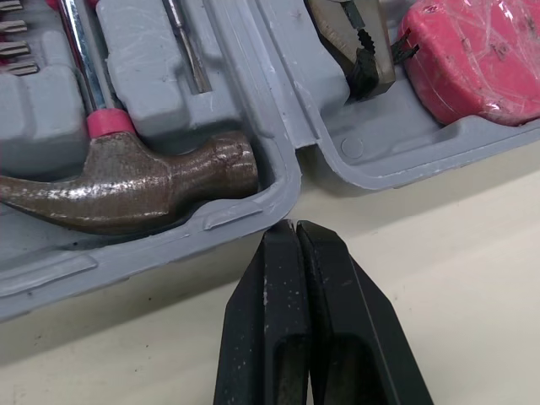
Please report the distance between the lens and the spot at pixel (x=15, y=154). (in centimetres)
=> 8.8 cm or so.
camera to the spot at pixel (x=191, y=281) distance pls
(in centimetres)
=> 9.8 cm or so.
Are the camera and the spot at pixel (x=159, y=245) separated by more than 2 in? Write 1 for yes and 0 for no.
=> 1
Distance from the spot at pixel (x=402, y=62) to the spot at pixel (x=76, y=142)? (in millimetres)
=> I'd say 115 mm.
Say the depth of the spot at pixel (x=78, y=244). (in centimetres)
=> The spot at pixel (x=78, y=244) sits about 9.2 cm away.
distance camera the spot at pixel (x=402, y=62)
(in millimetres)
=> Maybe 123 mm.
